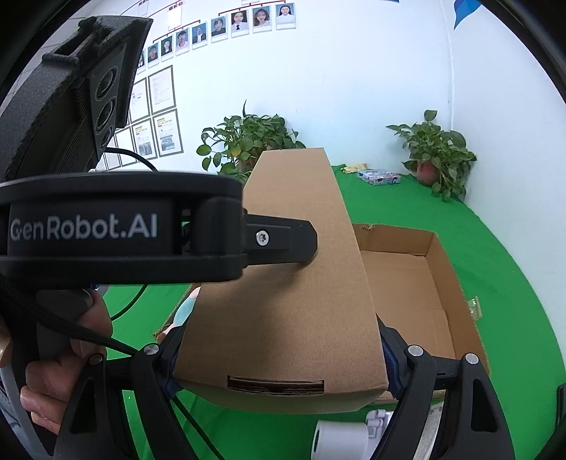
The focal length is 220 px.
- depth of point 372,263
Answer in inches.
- 19.5 in
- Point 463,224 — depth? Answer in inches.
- 25.7 in
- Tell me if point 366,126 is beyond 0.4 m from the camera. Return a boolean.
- True
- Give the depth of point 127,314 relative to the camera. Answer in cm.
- 39.4 cm
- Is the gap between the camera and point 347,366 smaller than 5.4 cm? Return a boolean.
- False
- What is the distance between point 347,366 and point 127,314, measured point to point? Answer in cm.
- 51.7 cm
